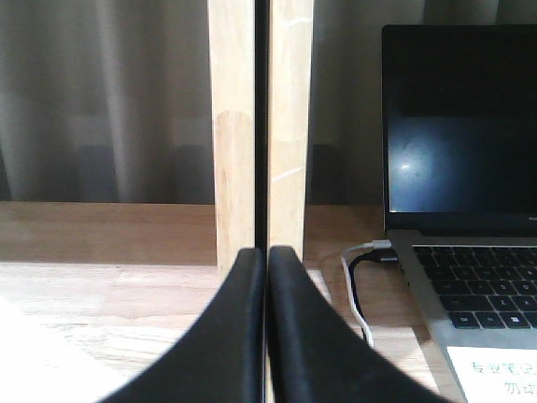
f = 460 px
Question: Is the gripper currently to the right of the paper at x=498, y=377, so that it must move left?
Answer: no

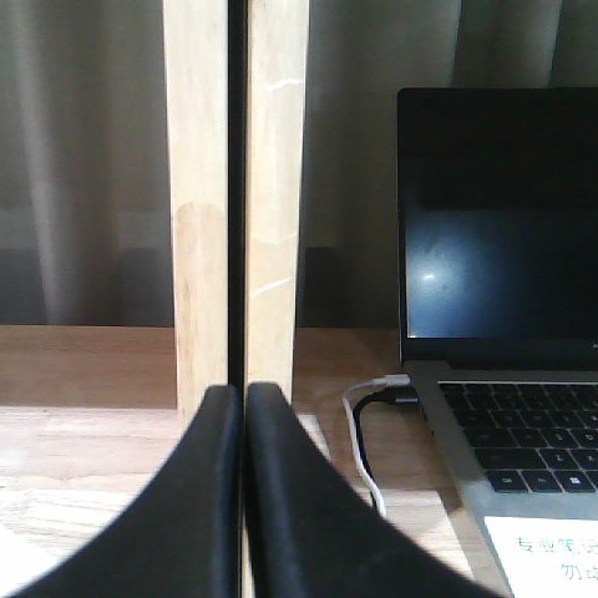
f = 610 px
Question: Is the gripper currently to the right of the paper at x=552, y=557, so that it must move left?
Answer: no

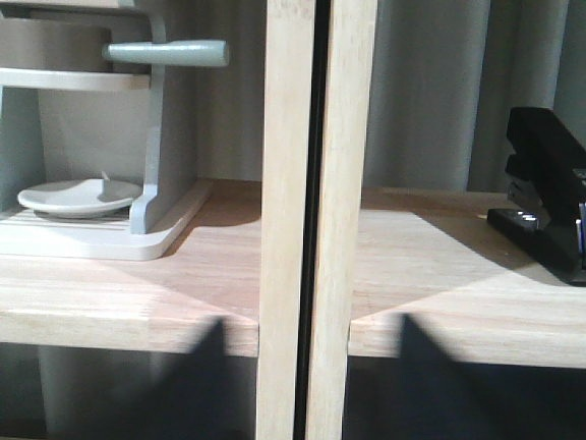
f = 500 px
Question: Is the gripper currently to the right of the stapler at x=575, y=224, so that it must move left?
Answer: no

